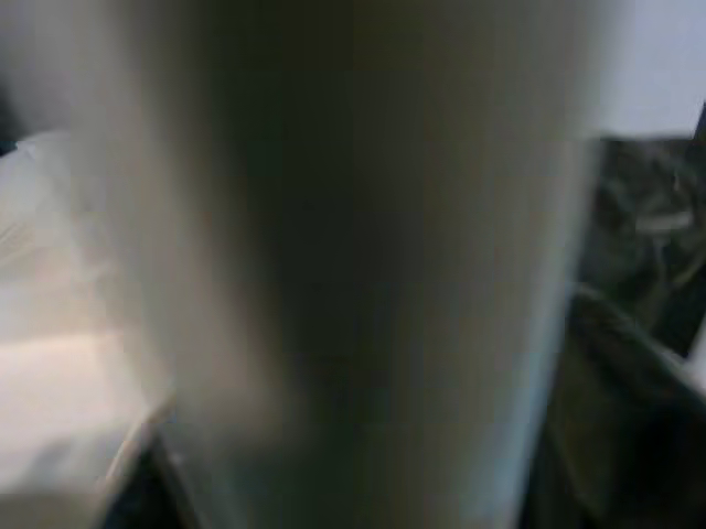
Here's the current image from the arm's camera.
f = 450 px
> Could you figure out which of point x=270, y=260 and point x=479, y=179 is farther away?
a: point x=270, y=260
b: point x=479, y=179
a
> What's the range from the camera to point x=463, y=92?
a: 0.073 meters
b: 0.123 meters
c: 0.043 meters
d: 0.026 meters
a
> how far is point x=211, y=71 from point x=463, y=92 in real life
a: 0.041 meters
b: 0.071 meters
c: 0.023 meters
a
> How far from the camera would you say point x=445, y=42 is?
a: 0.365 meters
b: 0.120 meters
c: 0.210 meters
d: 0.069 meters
d
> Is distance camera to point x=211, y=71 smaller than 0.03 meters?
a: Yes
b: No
b
